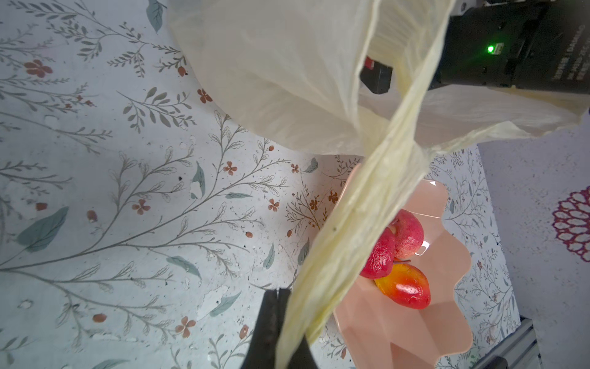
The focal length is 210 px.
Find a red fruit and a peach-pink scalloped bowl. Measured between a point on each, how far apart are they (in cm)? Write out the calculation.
Red fruit: pixel (406, 228), depth ≈ 24.9 cm
Peach-pink scalloped bowl: pixel (394, 336), depth ≈ 24.8 cm
Gap in the image plane ≈ 12.2 cm
Depth gap = 24.9 - 24.8 = 0.1 cm
Straight-line distance = √(gap in the image plane² + depth gap²) = √(12.2² + 0.1²) = 12.2 cm
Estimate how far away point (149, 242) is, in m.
0.175
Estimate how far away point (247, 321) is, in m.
0.199
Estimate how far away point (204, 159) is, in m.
0.208
